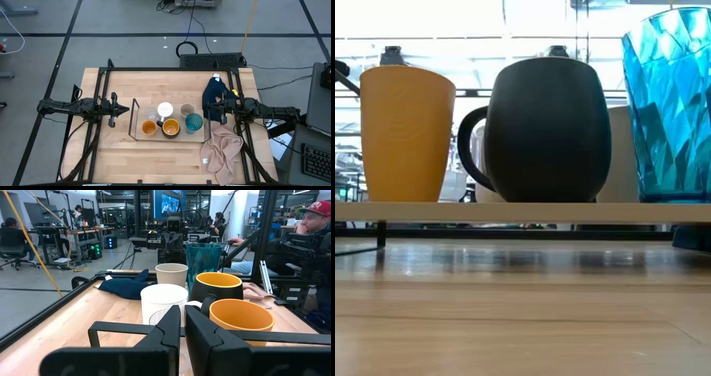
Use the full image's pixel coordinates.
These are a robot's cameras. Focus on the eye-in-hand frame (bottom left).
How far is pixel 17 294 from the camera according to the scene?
272.2 centimetres

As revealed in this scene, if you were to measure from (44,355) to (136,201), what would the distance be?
1107mm

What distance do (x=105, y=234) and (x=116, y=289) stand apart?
5313 millimetres

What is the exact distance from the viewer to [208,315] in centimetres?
27.0

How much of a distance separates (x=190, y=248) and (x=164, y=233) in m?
0.188

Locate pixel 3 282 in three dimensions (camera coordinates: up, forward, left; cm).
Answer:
(4.5, 321.4, 316.0)

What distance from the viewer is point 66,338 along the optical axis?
400mm

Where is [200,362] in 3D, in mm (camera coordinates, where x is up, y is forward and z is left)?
(-34, 72, -15)

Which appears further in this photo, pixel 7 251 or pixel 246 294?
pixel 7 251

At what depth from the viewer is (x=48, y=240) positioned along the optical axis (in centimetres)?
390.6

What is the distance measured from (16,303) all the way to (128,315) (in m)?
2.882

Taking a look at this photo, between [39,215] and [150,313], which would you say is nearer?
[150,313]

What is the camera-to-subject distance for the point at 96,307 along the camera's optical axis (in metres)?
0.545

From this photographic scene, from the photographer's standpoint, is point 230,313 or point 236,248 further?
point 236,248

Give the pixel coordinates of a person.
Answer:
(310, 221)

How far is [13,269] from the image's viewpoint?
13.238 feet

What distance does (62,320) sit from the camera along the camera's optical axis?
47.1 centimetres

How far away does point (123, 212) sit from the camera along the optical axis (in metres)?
5.180
